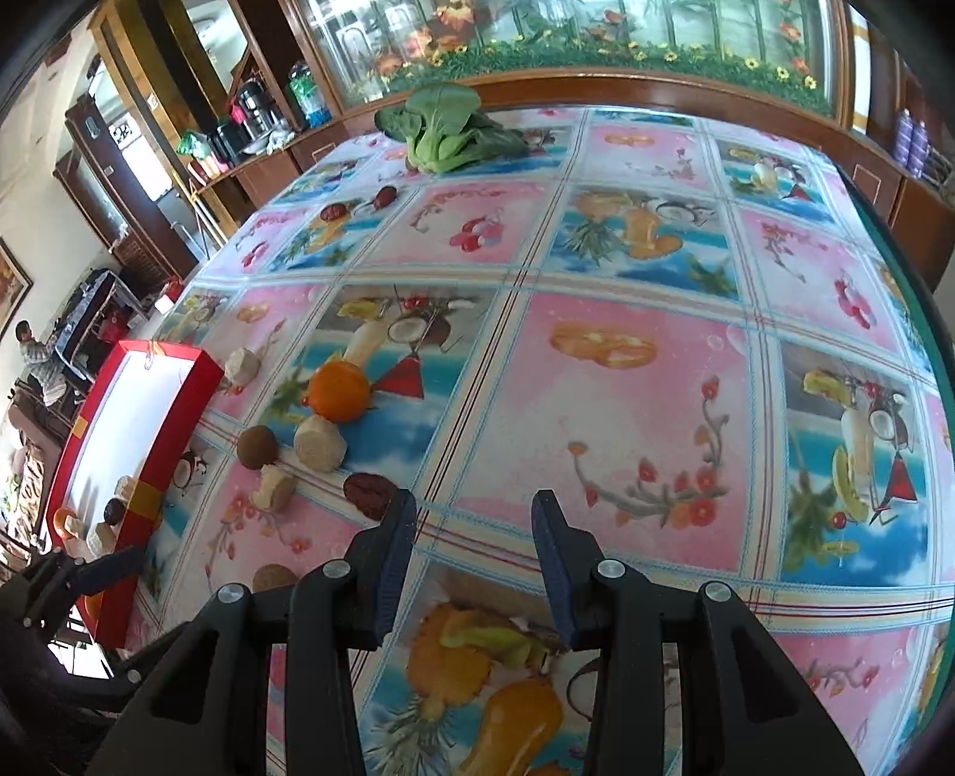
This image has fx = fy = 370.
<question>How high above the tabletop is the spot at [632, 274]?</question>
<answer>roughly 0.0 cm</answer>
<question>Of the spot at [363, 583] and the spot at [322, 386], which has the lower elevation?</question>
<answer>the spot at [322, 386]</answer>
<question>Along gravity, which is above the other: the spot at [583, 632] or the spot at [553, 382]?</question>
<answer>the spot at [583, 632]</answer>
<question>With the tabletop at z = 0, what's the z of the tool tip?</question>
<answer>roughly 1.8 cm</answer>
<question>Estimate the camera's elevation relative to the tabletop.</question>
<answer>roughly 14.4 cm</answer>
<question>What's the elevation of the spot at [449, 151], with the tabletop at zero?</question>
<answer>roughly 2.4 cm</answer>
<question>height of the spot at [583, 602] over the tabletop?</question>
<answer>roughly 5.8 cm</answer>
